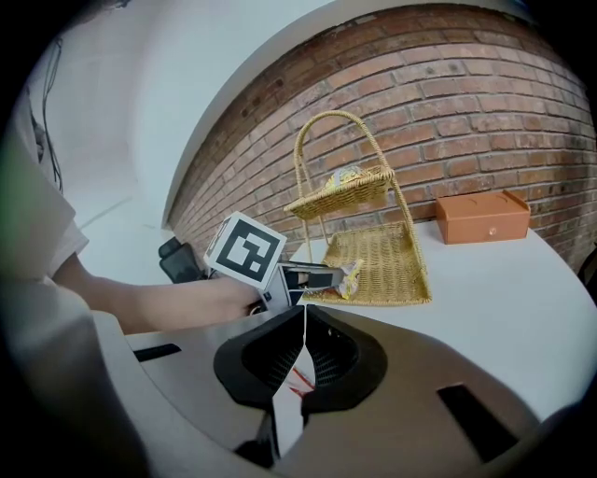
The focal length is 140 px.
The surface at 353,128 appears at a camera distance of 35.0 centimetres.
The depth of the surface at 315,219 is 57.2 centimetres.
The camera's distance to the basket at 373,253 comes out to 34.3 centimetres.
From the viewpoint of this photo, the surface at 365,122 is 32.7 centimetres away.
